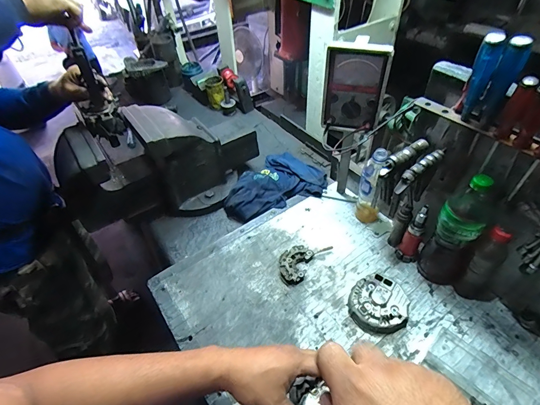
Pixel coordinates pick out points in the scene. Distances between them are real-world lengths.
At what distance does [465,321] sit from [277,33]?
1.30 meters

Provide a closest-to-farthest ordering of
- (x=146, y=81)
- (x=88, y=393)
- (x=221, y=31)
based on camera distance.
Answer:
(x=88, y=393) → (x=146, y=81) → (x=221, y=31)

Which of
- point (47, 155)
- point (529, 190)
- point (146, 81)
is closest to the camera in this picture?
point (529, 190)

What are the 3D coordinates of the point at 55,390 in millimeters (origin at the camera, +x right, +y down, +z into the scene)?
(-238, 209, 359)

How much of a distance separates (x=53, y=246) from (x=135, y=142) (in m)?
0.46

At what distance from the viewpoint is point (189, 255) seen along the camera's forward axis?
0.81 metres

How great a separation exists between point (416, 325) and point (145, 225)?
2.355 ft

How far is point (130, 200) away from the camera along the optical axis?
32.64 inches

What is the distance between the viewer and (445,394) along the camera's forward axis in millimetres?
216

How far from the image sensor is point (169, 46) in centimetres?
133.0

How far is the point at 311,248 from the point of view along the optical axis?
2.595 ft

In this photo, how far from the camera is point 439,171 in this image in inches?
25.19

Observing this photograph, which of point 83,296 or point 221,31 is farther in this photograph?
point 221,31

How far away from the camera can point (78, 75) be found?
0.72 meters

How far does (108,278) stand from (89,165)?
2.648ft

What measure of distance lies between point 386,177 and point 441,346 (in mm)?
336

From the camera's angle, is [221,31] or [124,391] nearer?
[124,391]

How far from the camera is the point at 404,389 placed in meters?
0.22

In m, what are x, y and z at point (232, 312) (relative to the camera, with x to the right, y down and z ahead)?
(-0.079, 0.233, 0.685)

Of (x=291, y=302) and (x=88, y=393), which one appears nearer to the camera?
(x=88, y=393)

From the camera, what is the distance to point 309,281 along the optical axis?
2.391 ft

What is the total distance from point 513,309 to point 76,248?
112.2 centimetres

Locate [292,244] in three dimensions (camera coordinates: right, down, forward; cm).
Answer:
(5.5, 10.4, 80.1)
